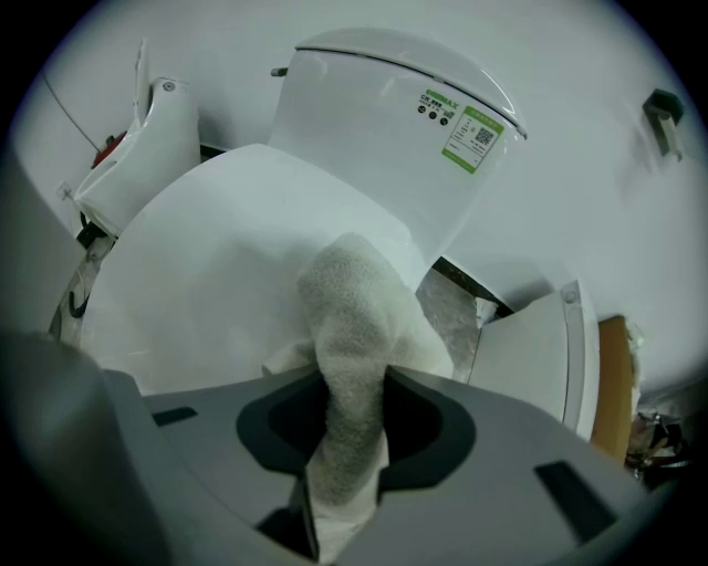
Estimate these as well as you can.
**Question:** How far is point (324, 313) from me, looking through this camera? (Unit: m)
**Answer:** ~0.100 metres

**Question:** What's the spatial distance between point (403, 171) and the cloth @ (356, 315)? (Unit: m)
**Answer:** ~0.221 metres

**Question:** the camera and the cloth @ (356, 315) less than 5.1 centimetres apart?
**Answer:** nope

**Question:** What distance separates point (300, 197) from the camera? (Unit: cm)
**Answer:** ~15.8 centimetres

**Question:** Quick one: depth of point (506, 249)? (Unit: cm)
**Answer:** ~51.2 centimetres

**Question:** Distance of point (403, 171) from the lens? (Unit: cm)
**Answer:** ~20.7 centimetres

